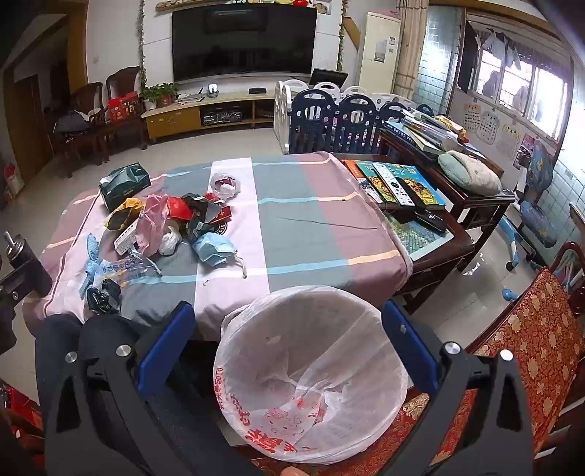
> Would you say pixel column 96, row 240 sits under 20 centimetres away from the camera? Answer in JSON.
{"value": false}
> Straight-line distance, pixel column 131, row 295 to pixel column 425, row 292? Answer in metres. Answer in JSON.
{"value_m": 0.867}
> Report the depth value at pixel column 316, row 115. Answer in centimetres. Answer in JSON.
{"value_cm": 154.8}
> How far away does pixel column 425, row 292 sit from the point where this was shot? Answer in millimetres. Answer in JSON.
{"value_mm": 694}
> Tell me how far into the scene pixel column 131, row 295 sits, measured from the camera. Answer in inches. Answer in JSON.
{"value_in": 13.0}
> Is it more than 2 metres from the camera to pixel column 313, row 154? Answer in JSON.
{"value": false}
